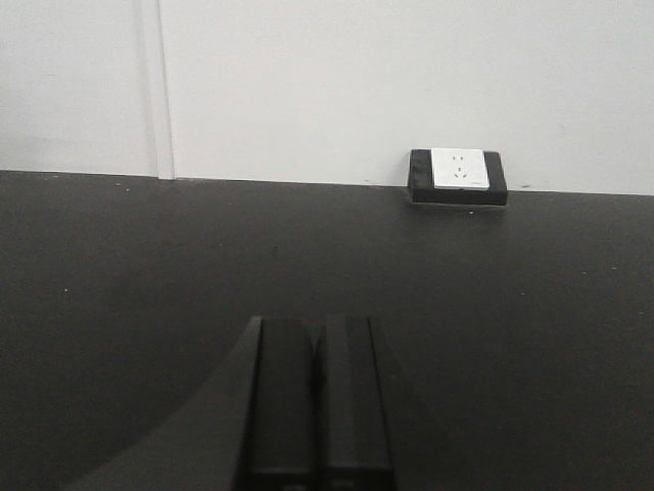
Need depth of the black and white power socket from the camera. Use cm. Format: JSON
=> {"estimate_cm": 80.2}
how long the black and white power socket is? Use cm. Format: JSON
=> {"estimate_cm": 14.6}
